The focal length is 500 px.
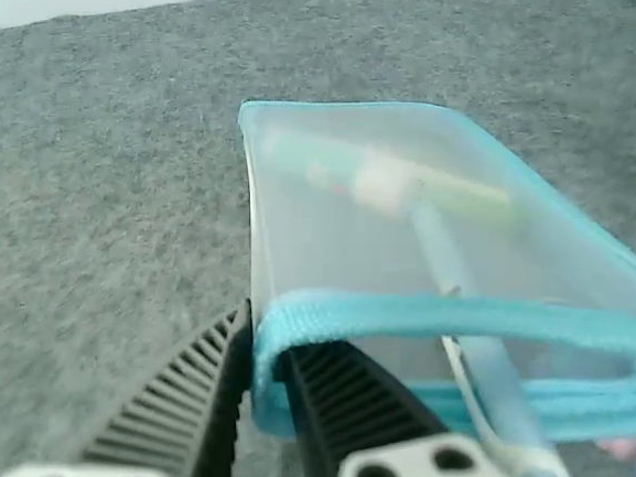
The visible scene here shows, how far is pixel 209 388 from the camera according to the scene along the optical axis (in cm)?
9.3

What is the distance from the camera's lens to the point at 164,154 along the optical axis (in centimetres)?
26.0

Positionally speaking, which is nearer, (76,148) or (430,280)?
(430,280)

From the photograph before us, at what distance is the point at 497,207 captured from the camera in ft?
0.701

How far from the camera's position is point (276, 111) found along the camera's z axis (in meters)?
0.260

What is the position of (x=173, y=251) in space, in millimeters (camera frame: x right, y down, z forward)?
(-66, 6, 225)

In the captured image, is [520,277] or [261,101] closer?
[520,277]

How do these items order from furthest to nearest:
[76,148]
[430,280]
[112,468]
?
1. [76,148]
2. [430,280]
3. [112,468]

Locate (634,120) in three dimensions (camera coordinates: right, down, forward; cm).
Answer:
(15.4, -5.7, 24.5)

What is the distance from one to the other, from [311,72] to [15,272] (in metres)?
0.191

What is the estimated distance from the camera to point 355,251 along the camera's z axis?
192mm

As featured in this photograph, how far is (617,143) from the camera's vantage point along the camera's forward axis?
0.239 meters

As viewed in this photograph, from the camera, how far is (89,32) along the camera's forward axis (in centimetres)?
33.4

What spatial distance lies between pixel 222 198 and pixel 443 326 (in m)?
0.148

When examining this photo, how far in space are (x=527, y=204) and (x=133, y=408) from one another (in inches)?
7.06

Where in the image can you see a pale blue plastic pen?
[486,378]

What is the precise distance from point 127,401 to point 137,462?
0.049 feet

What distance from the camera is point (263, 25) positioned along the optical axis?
32.7 cm
